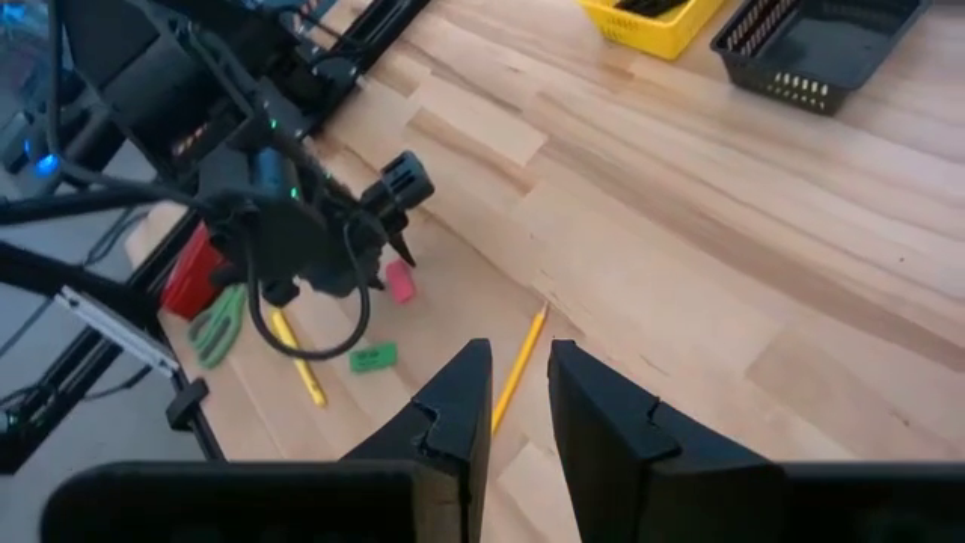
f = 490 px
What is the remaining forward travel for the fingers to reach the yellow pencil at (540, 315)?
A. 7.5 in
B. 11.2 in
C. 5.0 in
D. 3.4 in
B

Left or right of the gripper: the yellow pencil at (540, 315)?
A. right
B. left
A

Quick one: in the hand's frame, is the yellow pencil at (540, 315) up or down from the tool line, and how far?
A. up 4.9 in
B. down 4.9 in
B

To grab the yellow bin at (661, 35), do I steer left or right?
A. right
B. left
A

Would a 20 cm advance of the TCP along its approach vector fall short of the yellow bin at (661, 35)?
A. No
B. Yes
B

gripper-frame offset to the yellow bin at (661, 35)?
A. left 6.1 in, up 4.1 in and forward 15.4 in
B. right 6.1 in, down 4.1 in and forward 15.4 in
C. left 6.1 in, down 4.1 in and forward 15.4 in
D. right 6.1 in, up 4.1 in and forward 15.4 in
D

